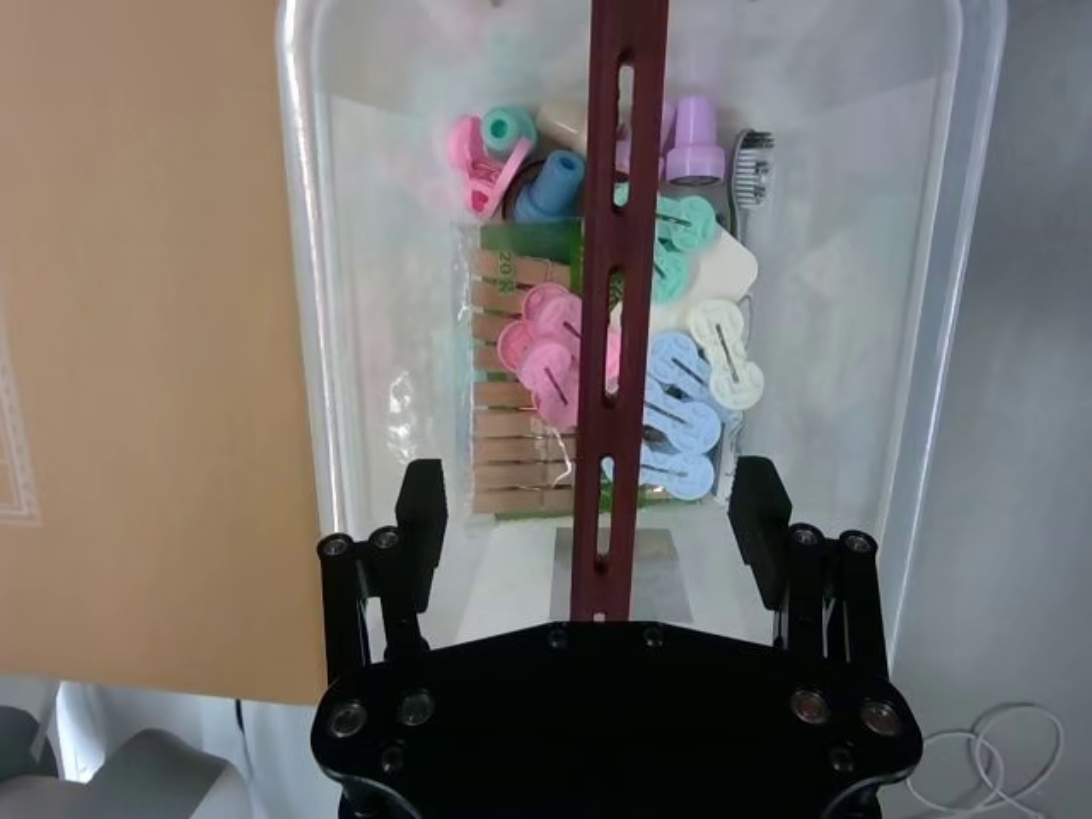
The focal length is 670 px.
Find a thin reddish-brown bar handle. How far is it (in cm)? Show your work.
Location: (627, 26)
Opposite edges: (584, 308), (647, 311)
Size in the image = sqrt((647 - 584)^2 + (311 - 308)^2) = 63 px
Real size: about 1.6 cm
Distance from the camera = focal length * real size / size in the image = 670 * 1.6 / 63 = 17.0 cm
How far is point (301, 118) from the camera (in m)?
0.190
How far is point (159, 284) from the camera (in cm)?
40.8
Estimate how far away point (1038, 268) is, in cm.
84.7
